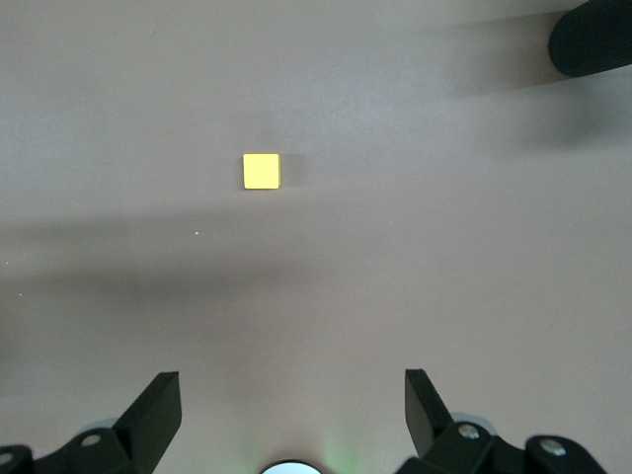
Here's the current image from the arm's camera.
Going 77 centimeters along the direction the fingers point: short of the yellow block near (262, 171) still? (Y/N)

N

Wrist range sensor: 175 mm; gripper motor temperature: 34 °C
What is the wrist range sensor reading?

175 mm

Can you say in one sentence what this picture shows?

A small yellow block sits on a plain grey surface, with two black gripper fingers at the bottom of the view and a dark rounded object in the top right corner.

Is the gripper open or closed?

It is open.

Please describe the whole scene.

The camera looks at a smooth, mostly bare grey surface with soft shadows and a yellow block on it. Two black gripper fingers reach in from the bottom left and bottom right, with a bright rounded shape partly visible between them at the bottom edge. Part of a dark rounded object shows in the top right corner.

